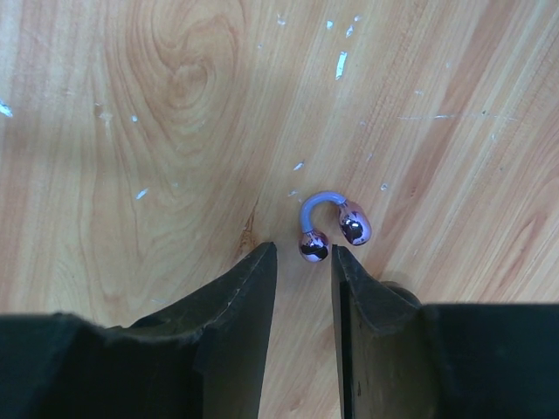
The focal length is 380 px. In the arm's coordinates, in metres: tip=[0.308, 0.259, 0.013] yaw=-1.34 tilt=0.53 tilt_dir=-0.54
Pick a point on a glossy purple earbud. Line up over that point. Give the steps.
Glossy purple earbud: pixel (354, 223)
Spot straight below the gripper: (299, 250)
Gap right in the image ≈ 0.020 m
Gap up in the image ≈ 0.012 m
Image right, in the arm's axes = (cos(yaw), sin(yaw)) = (cos(-1.34), sin(-1.34)) = (0.229, -0.973)
Image up, in the arm's axes = (-sin(yaw), cos(yaw)) = (0.973, 0.229)
Move = gap right × image right + gap up × image up = 0.020 × (0.229, -0.973) + 0.012 × (0.973, 0.229) = (0.016, -0.017) m
Goal = tip + move = (0.308, 0.259) + (0.016, -0.017) = (0.324, 0.242) m
Length of the move = √(0.016² + (-0.017)²) = 0.023 m
Lined up already (within 0.02 m)? 0.023 ≥ 0.02, so no
